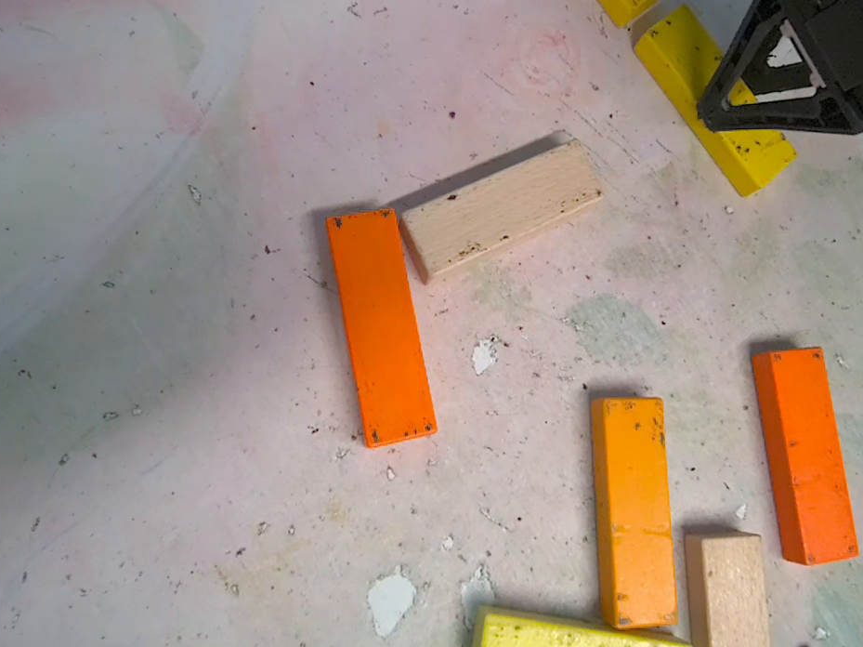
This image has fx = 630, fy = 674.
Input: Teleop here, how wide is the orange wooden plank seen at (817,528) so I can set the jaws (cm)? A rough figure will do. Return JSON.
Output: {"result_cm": 3}
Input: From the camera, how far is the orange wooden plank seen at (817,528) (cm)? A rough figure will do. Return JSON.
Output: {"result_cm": 28}
